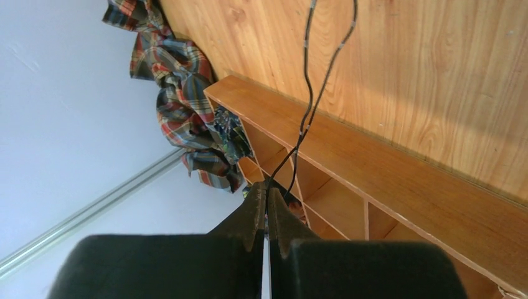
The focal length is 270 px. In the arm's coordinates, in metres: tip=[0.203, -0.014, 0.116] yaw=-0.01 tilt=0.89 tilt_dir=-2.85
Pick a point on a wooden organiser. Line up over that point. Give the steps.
Wooden organiser: pixel (375, 195)
Spot straight below the gripper: (387, 93)
Error right in the image ~ 0.042 m (as if seen from straight overhead; perspective puts the point's pixel left of the landing spot)
Error up in the image ~ -0.029 m
Image right, in the arm's axes = (cos(yaw), sin(yaw)) = (cos(-0.01), sin(-0.01)) = (1.000, -0.010)
Image up, in the arm's axes = (-sin(yaw), cos(yaw)) = (0.010, 1.000)
Move = error right * image right + error up * image up = 0.042 * (1.000, -0.010) + (-0.029) * (0.010, 1.000) = (0.042, -0.029) m
Goal = tip + move = (0.203, -0.014) + (0.042, -0.029) = (0.245, -0.043) m
Distance to move = sqrt(0.042**2 + (-0.029)**2) = 0.051 m
Lined up to begin with (within 0.02 m)? 0.051 >= 0.02, so no
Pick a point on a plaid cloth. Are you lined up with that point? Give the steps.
Plaid cloth: pixel (169, 61)
Spot straight below the gripper: (387, 93)
Error right in the image ~ -0.305 m
Error up in the image ~ -0.171 m (as if seen from straight overhead; perspective puts the point's pixel above the landing spot)
Image right, in the arm's axes = (cos(yaw), sin(yaw)) = (cos(-0.01), sin(-0.01)) = (1.000, -0.010)
Image up, in the arm's axes = (-sin(yaw), cos(yaw)) = (0.010, 1.000)
Move = error right * image right + error up * image up = -0.305 * (1.000, -0.010) + (-0.171) * (0.010, 1.000) = (-0.307, -0.168) m
Goal = tip + move = (0.203, -0.014) + (-0.307, -0.168) = (-0.104, -0.182) m
Distance to move = sqrt((-0.307)**2 + (-0.168)**2) = 0.350 m
Lined up (within 0.02 m)? 0.350 >= 0.02, so no
